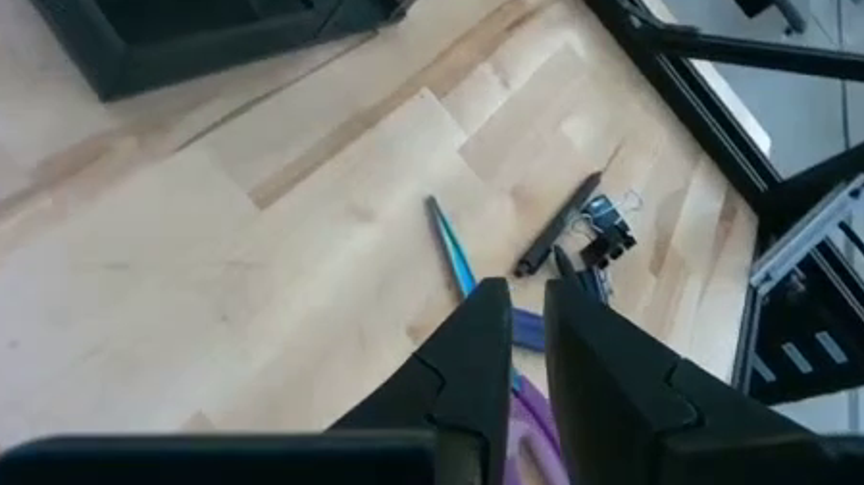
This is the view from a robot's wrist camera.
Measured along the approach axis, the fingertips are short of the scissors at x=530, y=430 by 16.0 cm.
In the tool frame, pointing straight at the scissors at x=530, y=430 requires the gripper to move down.
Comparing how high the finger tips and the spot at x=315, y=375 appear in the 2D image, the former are higher.
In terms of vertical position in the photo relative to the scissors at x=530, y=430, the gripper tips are further up.
